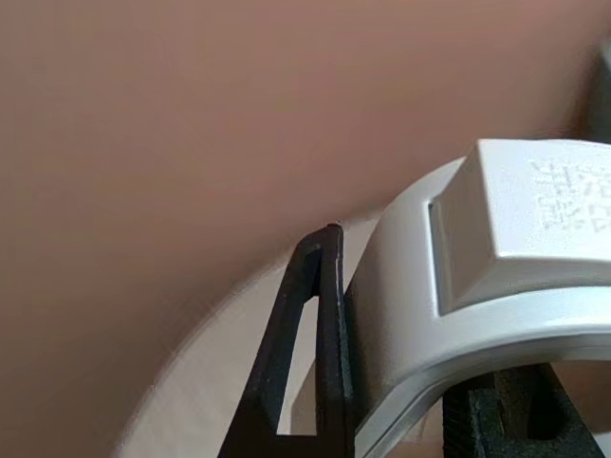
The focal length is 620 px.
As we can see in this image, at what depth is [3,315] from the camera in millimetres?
477

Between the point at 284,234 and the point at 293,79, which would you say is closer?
the point at 293,79

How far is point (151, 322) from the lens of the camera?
1.800 feet

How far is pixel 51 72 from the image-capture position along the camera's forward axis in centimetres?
35.4

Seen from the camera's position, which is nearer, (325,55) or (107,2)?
(107,2)

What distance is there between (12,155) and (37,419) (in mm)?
327

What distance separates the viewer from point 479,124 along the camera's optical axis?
51.8 cm

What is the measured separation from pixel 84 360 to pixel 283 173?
0.842 feet

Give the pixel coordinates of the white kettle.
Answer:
[583,243]

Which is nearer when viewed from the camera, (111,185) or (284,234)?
(111,185)

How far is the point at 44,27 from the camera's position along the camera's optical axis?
1.097 feet

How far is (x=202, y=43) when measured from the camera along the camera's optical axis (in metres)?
0.374

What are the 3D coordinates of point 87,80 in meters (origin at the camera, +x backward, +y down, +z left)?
(-0.364, -0.086, 0.124)

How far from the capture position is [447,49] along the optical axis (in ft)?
1.472

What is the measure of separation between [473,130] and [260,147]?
193 mm

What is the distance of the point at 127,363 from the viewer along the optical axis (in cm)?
58.0

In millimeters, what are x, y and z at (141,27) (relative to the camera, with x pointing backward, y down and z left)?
(-355, -112, 91)

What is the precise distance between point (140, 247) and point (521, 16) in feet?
1.090
